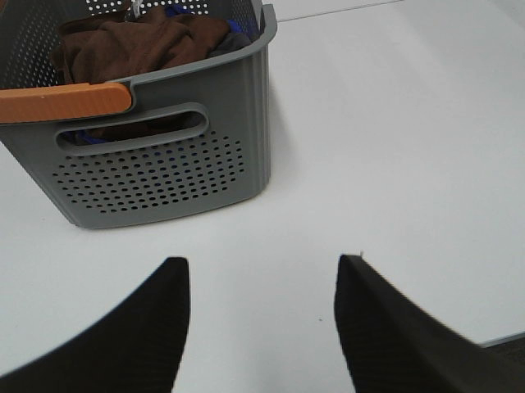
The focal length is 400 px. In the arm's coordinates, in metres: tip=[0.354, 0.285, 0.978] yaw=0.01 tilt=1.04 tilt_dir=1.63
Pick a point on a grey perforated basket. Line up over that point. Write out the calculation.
Grey perforated basket: at (164, 172)
Going straight down, the gripper lands: below the picture
Error right in the picture: about -0.100 m
Error up in the picture: about 0.191 m
Picture right, in the arm's axes = (cos(yaw), sin(yaw)) = (cos(0.01), sin(0.01)) = (1.000, 0.010)
Picture up, in the arm's axes = (-sin(yaw), cos(yaw)) = (-0.010, 1.000)
Move = error right * picture right + error up * picture up = -0.100 * (1.000, 0.010) + 0.191 * (-0.010, 1.000) = (-0.102, 0.190) m
Target = tip + move = (0.354, 0.285) + (-0.102, 0.190) = (0.252, 0.475) m
Length of the move = sqrt((-0.102)^2 + 0.190^2) = 0.216 m
Lined up before moving (within 0.02 m)? 0.216 >= 0.02, so no
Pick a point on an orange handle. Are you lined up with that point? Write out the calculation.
Orange handle: at (61, 101)
Going straight down, the gripper lands: below the picture
Error right in the picture: about -0.146 m
Error up in the picture: about 0.173 m
Picture right, in the arm's axes = (cos(yaw), sin(yaw)) = (cos(0.01), sin(0.01)) = (1.000, 0.010)
Picture up, in the arm's axes = (-sin(yaw), cos(yaw)) = (-0.010, 1.000)
Move = error right * picture right + error up * picture up = -0.146 * (1.000, 0.010) + 0.173 * (-0.010, 1.000) = (-0.148, 0.172) m
Target = tip + move = (0.354, 0.285) + (-0.148, 0.172) = (0.206, 0.457) m
Length of the move = sqrt((-0.148)^2 + 0.172^2) = 0.227 m
Lined up (within 0.02 m)? 0.227 >= 0.02, so no
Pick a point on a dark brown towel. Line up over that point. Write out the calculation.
Dark brown towel: at (134, 45)
Going straight down, the gripper lands: below the picture
Error right in the picture: about -0.137 m
Error up in the picture: about 0.319 m
Picture right, in the arm's axes = (cos(yaw), sin(yaw)) = (cos(0.01), sin(0.01)) = (1.000, 0.010)
Picture up, in the arm's axes = (-sin(yaw), cos(yaw)) = (-0.010, 1.000)
Move = error right * picture right + error up * picture up = -0.137 * (1.000, 0.010) + 0.319 * (-0.010, 1.000) = (-0.140, 0.318) m
Target = tip + move = (0.354, 0.285) + (-0.140, 0.318) = (0.214, 0.603) m
Length of the move = sqrt((-0.140)^2 + 0.318^2) = 0.347 m
Lined up before moving (within 0.02 m)? 0.347 >= 0.02, so no
